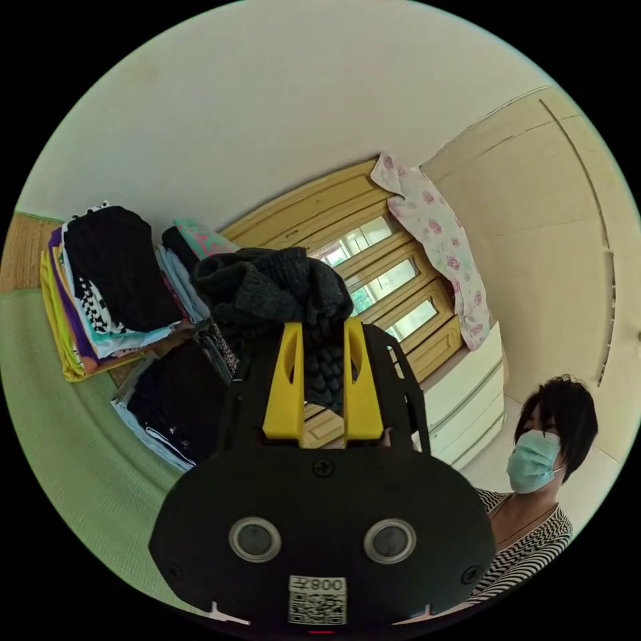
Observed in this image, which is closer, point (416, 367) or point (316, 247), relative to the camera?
point (316, 247)

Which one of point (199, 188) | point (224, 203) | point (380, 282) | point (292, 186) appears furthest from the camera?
point (380, 282)

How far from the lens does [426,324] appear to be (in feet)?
5.705

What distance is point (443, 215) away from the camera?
146.4 cm

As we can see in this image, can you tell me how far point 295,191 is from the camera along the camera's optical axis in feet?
4.244

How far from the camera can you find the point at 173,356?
472mm

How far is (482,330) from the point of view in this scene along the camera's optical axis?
5.753 feet

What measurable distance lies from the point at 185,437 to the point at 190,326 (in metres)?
0.579

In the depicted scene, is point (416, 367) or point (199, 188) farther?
point (416, 367)

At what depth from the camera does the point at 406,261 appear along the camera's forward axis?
1600mm

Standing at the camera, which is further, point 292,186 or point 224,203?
point 292,186

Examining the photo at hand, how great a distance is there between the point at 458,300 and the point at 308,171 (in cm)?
179.0

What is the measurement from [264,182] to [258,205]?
10.40 inches

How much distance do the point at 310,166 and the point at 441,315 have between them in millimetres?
1836

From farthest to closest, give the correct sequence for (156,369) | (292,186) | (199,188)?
(292,186), (199,188), (156,369)

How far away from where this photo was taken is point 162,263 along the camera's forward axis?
2.386 feet

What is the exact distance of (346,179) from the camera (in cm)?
132.5

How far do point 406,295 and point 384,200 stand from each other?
90.0 cm

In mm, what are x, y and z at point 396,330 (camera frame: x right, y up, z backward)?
(701, -40, -1706)

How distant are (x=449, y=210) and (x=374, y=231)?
96.7cm

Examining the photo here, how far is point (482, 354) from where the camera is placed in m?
1.897

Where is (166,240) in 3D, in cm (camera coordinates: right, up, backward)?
(-81.5, 45.1, -70.9)

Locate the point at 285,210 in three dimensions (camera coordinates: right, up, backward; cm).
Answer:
(-29.7, 92.3, -131.4)
